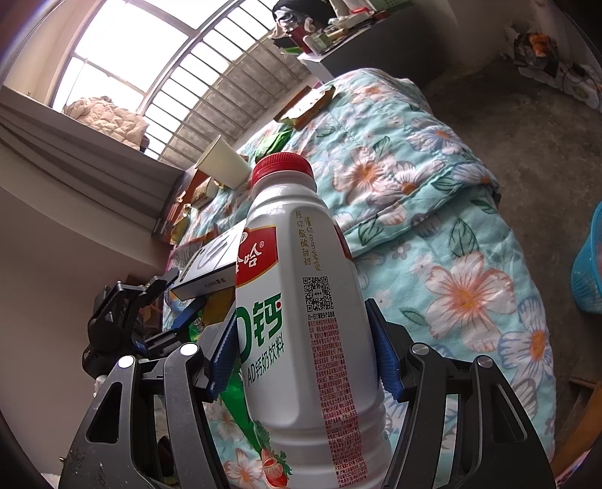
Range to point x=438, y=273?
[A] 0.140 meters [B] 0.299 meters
[A]
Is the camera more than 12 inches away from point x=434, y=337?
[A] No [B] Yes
[A]
